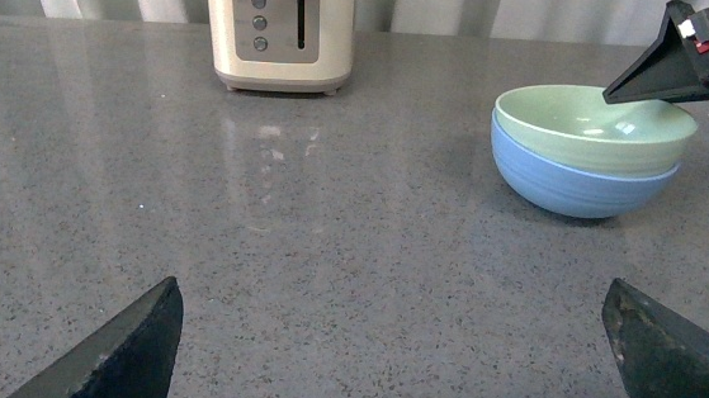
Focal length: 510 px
The blue bowl at (567, 192): left or right of the hand?
Answer: My answer: right.
How far must the fingertips go to be at the green bowl at (622, 143)? Measure in millimeters. Roughly is fine.
Answer: 277 millimetres.
remaining TCP advance to the blue bowl at (567, 192)? Measure in millimeters. Roughly is fine.
Answer: Approximately 219 millimetres.
